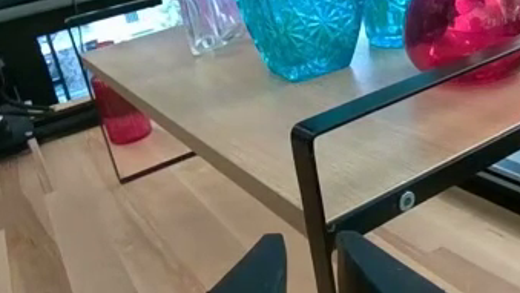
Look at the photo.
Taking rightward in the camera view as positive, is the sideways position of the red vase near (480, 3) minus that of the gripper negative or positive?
positive
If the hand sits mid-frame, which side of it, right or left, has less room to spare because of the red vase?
right
